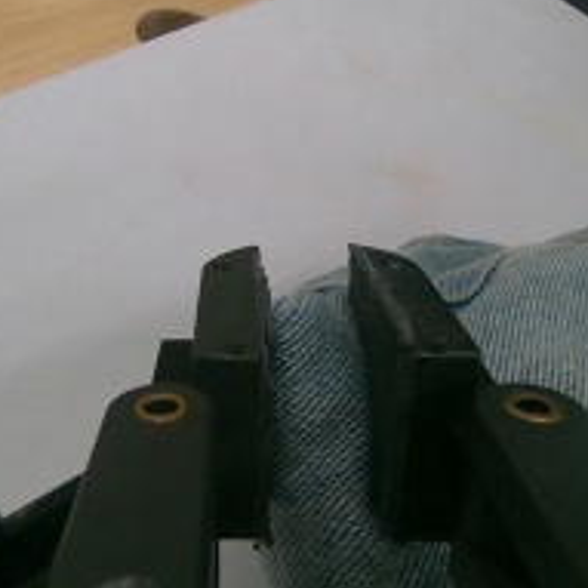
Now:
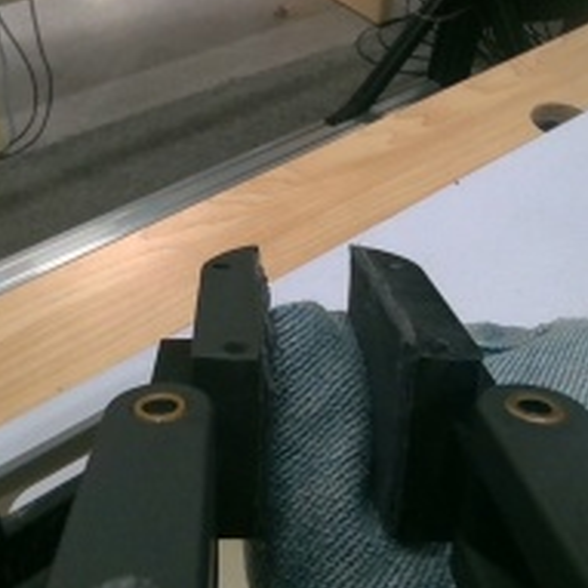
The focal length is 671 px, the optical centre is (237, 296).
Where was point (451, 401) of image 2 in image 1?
on the gripper
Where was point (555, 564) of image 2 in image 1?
on the gripper
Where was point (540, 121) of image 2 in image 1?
[145, 30]
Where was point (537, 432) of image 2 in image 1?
on the gripper
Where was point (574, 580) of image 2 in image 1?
on the gripper
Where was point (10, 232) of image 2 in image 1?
out of view
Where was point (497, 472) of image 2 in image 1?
on the gripper
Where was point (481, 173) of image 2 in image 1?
out of view
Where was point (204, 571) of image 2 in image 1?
on the gripper
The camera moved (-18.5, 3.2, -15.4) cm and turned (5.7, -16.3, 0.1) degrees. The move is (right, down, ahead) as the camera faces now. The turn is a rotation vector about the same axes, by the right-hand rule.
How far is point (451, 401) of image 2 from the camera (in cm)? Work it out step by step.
Same point in image 1: it moves with the camera, so can't triangulate
Depth: about 8.0 cm
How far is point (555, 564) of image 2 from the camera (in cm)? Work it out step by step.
Same point in image 1: it moves with the camera, so can't triangulate
Depth: about 5.5 cm
